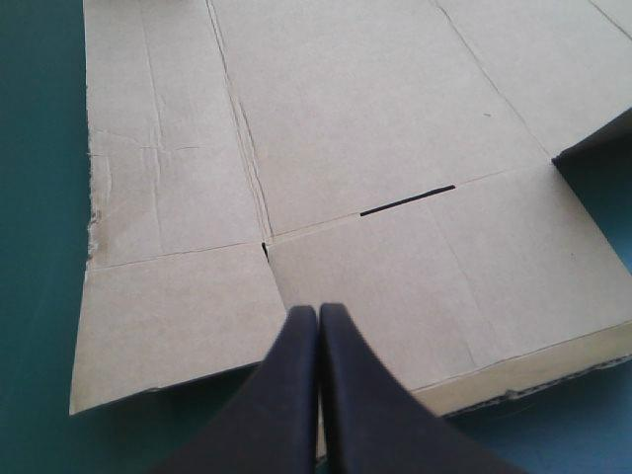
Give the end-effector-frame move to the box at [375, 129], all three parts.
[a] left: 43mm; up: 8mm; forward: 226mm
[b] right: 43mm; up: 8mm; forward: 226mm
[b] right: 43mm; up: 8mm; forward: 226mm
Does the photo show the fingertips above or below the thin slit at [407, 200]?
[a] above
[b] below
[b] below
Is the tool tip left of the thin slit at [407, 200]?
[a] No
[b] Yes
[b] Yes
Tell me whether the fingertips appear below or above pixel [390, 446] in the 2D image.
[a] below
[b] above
[b] above
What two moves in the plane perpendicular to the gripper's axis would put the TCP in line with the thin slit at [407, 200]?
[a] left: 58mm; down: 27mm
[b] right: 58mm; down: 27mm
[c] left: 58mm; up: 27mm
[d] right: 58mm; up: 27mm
[b] right: 58mm; down: 27mm
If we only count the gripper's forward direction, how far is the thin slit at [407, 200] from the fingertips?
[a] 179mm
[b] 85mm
[a] 179mm
